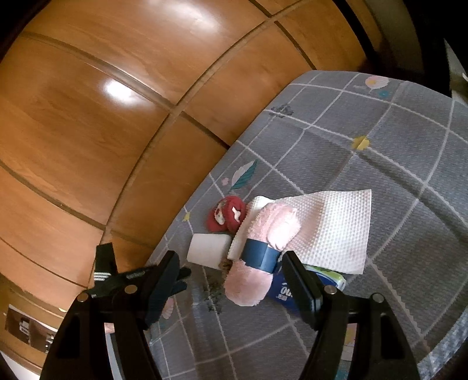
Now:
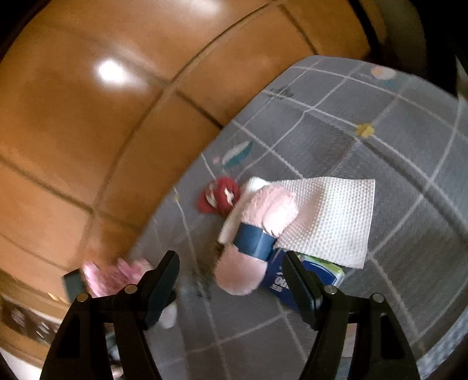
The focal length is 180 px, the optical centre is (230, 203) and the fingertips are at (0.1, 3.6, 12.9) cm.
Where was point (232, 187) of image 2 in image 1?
[240, 206]
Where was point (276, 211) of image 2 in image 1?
[279, 226]
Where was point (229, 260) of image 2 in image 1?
[237, 274]
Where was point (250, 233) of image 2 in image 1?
[256, 248]
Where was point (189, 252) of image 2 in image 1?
[199, 269]
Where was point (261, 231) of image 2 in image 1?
[266, 245]
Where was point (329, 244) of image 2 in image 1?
[329, 254]
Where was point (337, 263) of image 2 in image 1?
[337, 270]
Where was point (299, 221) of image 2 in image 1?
[301, 235]
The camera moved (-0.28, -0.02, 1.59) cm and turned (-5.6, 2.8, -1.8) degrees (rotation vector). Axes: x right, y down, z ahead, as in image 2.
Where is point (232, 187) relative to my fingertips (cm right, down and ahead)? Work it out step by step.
Same point in image 1: (240, 206)
Lens distortion: small
Without the rotation = (240, 206) rotated by (5.6, -2.8, 1.8) degrees = (231, 189)
Parallax in y = 189 - 187 = 2 px, too small to triangulate
Depth ~ 25.3 cm
Right of the camera = (x - centre x) * depth / focal length = (232 - 230) * 25.3 / 180 = 0.3 cm
Down from the camera = (y - centre y) * depth / focal length = (187 - 203) * 25.3 / 180 = -2.2 cm
Offset = (right, down, depth) - fingertips = (0.3, -2.2, 25.3) - (0.1, 3.6, 12.9) = (0.2, -5.8, 12.4) cm
Between the fingers? no
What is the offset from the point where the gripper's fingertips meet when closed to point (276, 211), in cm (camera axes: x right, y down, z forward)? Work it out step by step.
Same point in image 1: (279, 226)
Lens distortion: small
Without the rotation = (279, 226) rotated by (5.6, -2.8, 1.8) degrees = (269, 209)
Parallax in x = 269 - 276 = -7 px, too small to triangulate
Depth ~ 17.7 cm
Right of the camera ~ 4.7 cm
Down from the camera ~ 0.8 cm
Offset = (right, down, depth) - fingertips = (4.7, 0.8, 17.7) - (0.1, 3.6, 12.9) = (4.6, -2.8, 4.8) cm
Between the fingers? no
